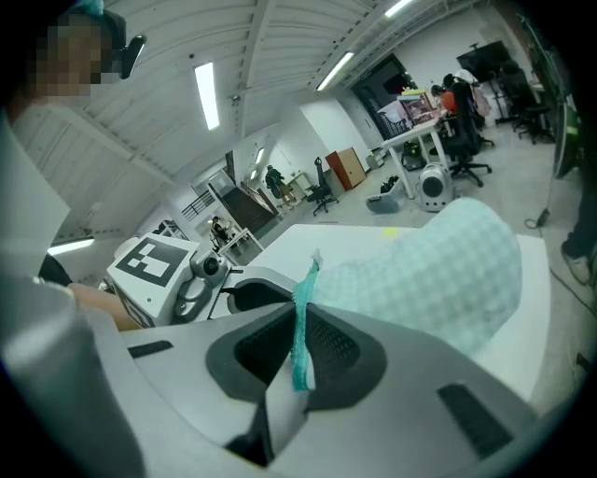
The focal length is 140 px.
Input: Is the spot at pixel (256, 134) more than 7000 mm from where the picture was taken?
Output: Nope.
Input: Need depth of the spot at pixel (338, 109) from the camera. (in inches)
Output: Approx. 118.0 in.
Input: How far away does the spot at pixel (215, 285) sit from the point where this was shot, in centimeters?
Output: Approx. 12.7 cm.
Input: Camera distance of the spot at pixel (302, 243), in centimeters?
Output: Approx. 42.6 cm.
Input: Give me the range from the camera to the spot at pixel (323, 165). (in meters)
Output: Approx. 3.509 m.
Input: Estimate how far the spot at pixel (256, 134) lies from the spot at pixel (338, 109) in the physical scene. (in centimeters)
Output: Approx. 232.8 cm.
